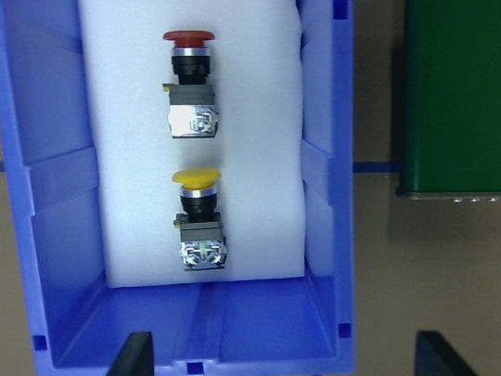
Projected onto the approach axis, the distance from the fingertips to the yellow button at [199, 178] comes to 0.178 m.
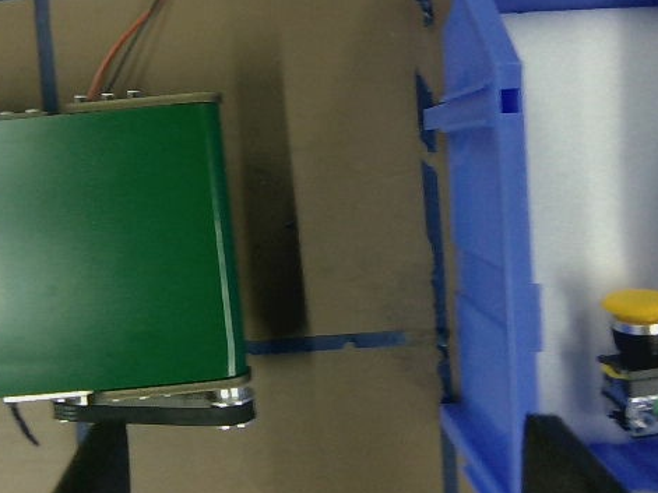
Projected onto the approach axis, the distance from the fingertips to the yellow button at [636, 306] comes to 0.203 m.
